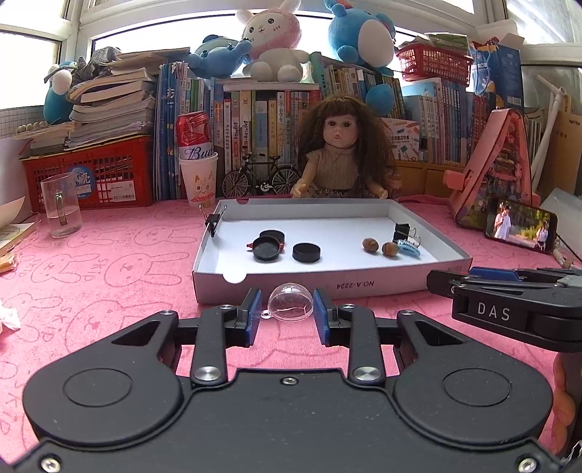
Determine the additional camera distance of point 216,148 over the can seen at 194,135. About 4.3 in
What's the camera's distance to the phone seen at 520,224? About 14.5 in
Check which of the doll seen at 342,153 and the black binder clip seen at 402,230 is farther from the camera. The doll
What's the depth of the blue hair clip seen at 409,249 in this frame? About 13.5 in
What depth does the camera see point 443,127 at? About 23.1 in
